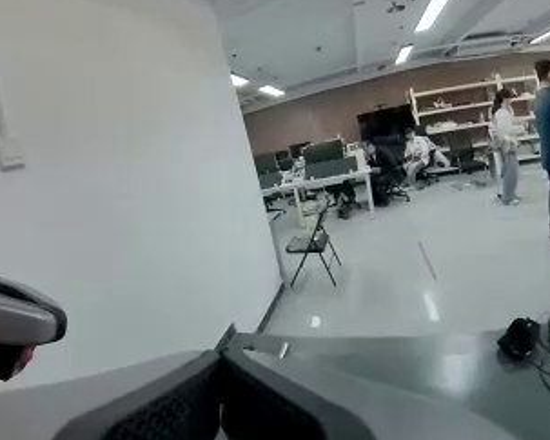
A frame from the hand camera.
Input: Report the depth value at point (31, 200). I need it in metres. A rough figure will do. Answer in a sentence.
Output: I'd say 0.7 metres.
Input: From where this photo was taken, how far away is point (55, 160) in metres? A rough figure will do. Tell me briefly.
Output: Approximately 0.8 metres.
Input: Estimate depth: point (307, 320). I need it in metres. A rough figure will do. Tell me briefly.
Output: 2.3 metres or so.
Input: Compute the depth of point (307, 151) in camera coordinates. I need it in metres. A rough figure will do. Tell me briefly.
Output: Estimated at 4.3 metres.
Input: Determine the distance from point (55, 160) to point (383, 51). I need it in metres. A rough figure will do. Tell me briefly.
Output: 5.7 metres or so.
